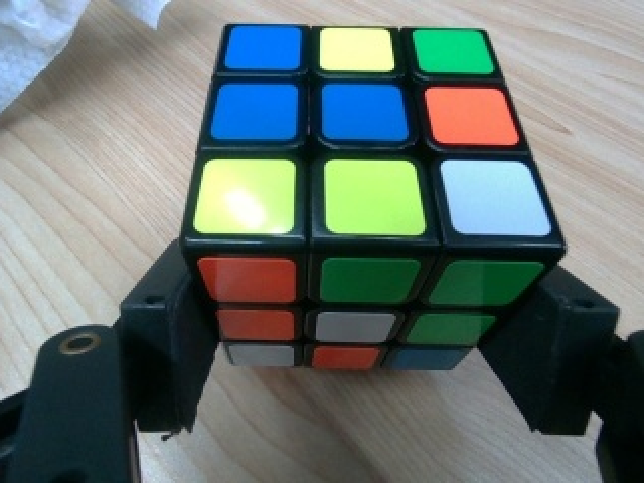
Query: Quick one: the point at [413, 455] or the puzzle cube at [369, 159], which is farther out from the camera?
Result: point at [413, 455]
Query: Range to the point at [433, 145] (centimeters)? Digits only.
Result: 6.5
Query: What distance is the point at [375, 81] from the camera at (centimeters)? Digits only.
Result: 7.3
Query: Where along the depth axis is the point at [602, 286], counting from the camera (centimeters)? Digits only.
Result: 14.2
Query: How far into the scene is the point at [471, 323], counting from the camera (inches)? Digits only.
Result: 3.0
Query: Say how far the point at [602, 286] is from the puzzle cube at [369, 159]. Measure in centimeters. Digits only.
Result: 11.7
